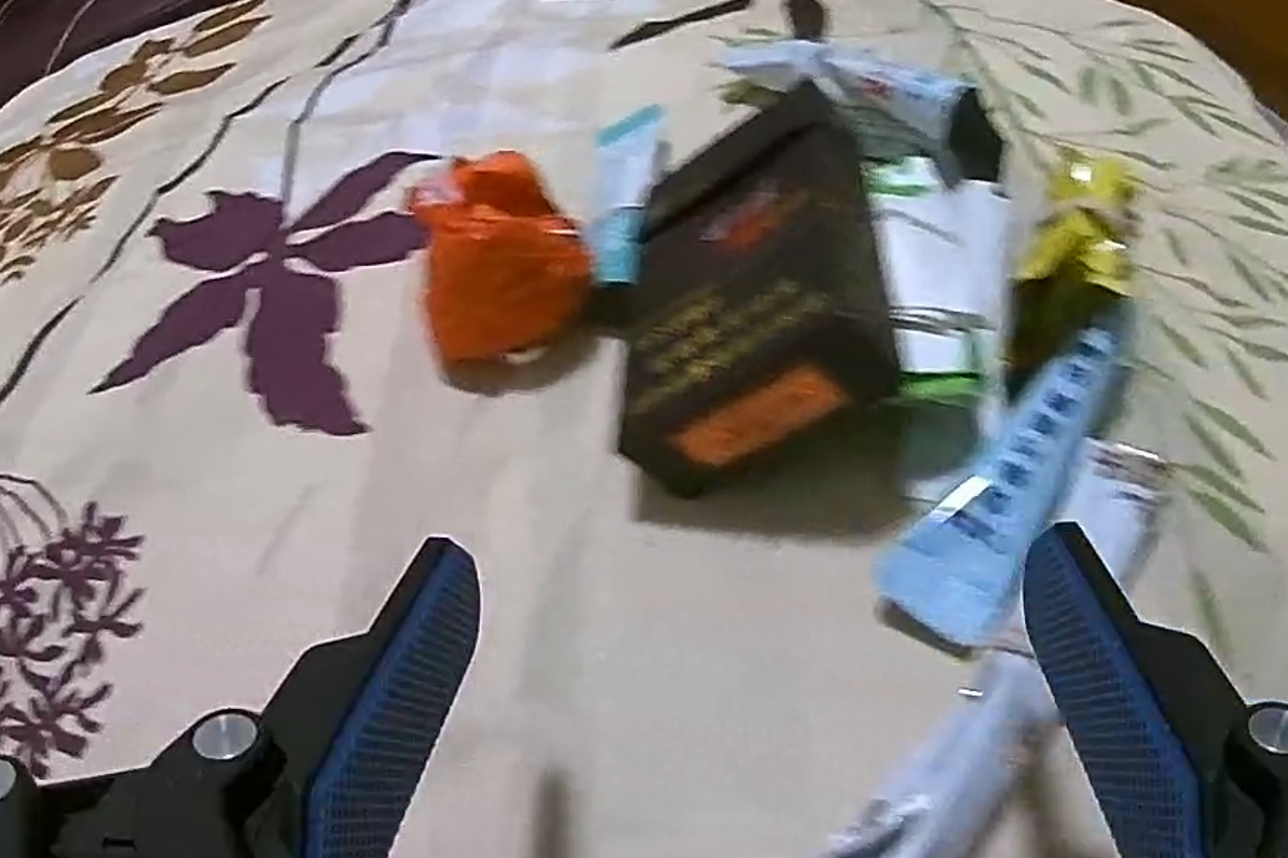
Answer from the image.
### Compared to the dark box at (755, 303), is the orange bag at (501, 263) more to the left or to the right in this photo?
Left.

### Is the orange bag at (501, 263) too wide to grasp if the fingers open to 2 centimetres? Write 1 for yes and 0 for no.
1

